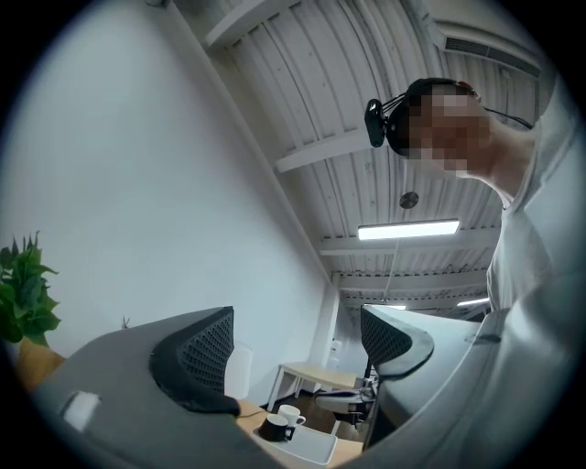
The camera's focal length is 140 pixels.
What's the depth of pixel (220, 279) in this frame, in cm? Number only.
102.0
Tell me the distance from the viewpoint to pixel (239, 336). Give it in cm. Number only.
107.7
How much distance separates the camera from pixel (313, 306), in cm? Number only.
249.8
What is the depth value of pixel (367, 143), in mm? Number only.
1047
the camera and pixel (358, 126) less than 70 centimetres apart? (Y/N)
N.
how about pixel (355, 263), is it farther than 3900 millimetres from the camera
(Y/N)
N.
